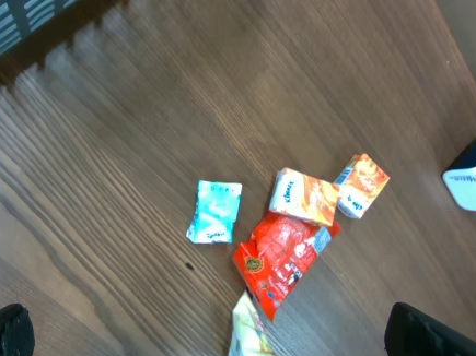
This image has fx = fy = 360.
> Does the orange carton at (x=363, y=179) measure less than 14 cm in width? (Y/N)
Y
> The red pouch at (x=276, y=257) stays where it is. Does the orange carton at (x=363, y=179) need to be moved left or right to reach it?
left
> In the image, is the red pouch at (x=276, y=257) down or up with respect to the orange carton at (x=363, y=179)?
down
